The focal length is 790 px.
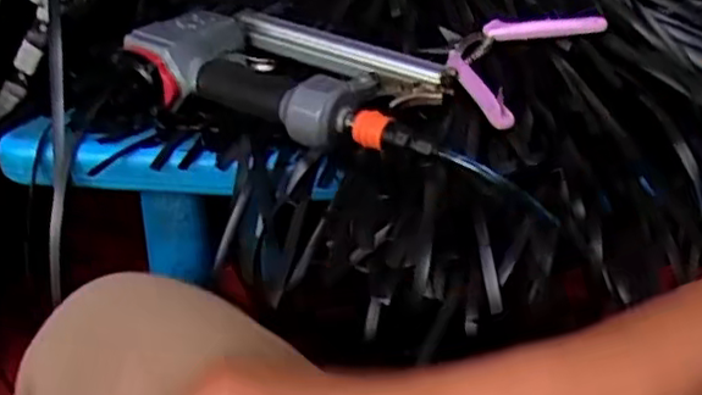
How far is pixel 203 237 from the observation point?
730 mm

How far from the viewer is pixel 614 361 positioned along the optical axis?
30.6 cm

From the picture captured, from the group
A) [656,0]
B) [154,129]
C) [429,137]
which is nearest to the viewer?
[429,137]

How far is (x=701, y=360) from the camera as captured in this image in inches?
12.30

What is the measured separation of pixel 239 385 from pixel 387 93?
40.4 cm

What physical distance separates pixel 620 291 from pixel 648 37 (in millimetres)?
261

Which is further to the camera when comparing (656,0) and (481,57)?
(656,0)

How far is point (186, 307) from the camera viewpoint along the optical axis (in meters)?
0.452

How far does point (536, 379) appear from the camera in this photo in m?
0.294

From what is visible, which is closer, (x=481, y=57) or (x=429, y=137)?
(x=429, y=137)

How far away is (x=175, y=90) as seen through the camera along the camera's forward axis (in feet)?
2.094

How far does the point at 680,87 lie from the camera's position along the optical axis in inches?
26.14

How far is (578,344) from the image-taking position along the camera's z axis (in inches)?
12.42

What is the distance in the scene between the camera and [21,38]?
646 mm

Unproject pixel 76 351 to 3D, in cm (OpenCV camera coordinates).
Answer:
(-15.3, 8.6, 44.3)

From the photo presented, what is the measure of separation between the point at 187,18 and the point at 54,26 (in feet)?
0.352

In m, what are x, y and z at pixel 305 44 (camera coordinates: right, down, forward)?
(-0.040, -0.135, 0.701)

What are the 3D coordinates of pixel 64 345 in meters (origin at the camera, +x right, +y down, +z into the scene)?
(-0.160, 0.082, 0.443)

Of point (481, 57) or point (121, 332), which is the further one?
point (481, 57)

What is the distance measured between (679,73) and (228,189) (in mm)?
395

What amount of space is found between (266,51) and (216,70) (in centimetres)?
7.9

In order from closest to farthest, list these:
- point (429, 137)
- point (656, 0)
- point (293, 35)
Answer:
point (429, 137) < point (293, 35) < point (656, 0)

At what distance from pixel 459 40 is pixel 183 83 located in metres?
0.240
